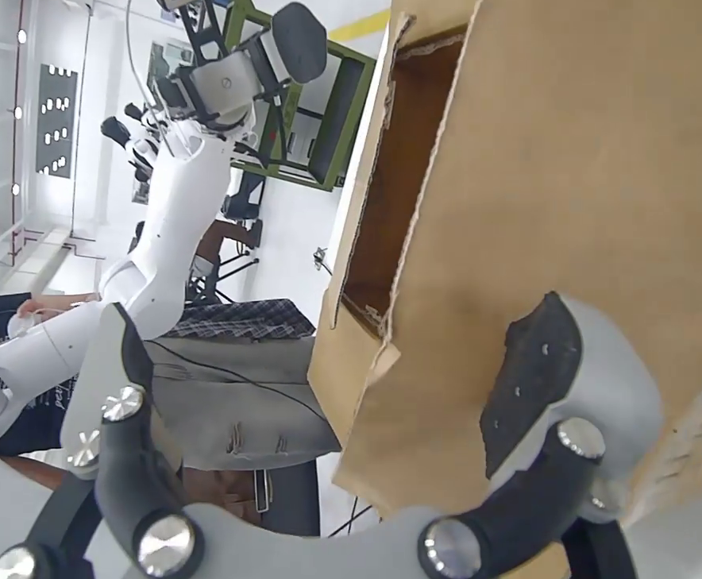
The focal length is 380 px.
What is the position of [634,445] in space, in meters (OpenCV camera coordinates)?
(0.054, 0.030, 0.073)

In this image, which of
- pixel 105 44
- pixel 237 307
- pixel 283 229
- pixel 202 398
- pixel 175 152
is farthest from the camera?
pixel 105 44

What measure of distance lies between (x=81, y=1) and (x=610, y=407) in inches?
293.38

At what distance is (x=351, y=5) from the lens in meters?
2.185

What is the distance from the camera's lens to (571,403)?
0.073 m

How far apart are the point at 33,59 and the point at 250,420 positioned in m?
6.995

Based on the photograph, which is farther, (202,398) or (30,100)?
(30,100)

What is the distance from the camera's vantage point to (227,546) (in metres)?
0.058

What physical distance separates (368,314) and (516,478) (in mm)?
284

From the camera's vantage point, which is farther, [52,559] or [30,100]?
[30,100]

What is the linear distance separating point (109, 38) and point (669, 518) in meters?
6.998

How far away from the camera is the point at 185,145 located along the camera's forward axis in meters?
0.438

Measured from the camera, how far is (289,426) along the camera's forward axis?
863 millimetres

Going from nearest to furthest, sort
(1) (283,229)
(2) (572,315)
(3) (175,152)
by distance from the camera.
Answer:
(2) (572,315) < (3) (175,152) < (1) (283,229)

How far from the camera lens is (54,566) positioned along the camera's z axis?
0.060m

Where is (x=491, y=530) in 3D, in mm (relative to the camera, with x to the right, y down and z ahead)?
(22, 39, 60)

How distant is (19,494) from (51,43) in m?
7.159

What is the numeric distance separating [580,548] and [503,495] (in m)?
0.025

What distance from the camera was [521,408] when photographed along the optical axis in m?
0.082

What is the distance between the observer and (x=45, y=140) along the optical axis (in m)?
5.213

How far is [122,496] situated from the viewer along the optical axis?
0.209 feet

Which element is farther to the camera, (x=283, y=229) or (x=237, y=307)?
(x=283, y=229)

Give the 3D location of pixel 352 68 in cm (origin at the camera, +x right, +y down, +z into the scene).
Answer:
(-0.4, -101.1, 170.9)
